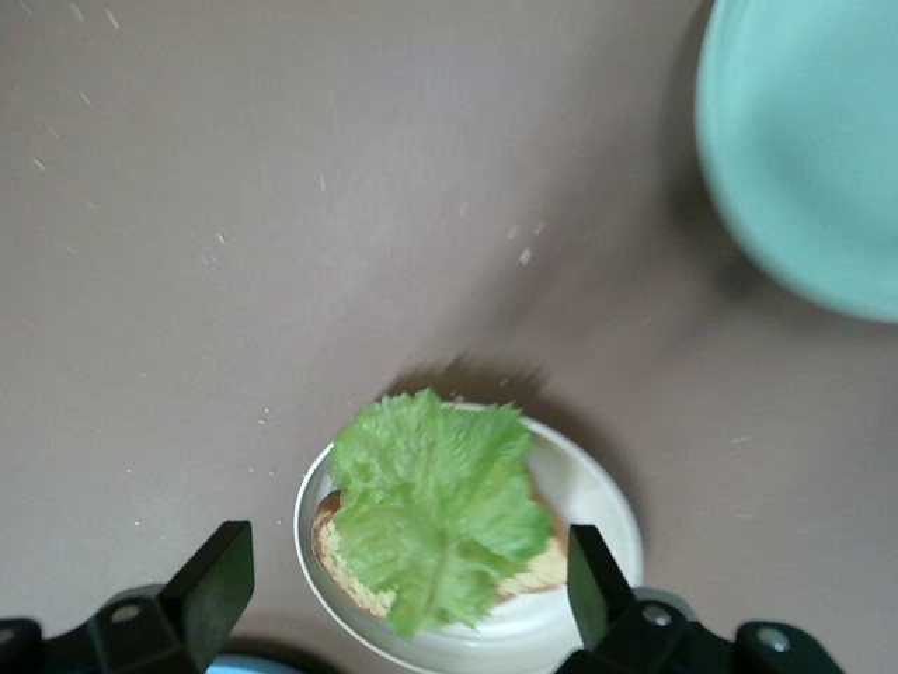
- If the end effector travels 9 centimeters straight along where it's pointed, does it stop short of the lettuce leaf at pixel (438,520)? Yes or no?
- yes
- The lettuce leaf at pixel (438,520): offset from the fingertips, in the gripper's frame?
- right 0.4 centimeters, down 5.5 centimeters, forward 13.0 centimeters
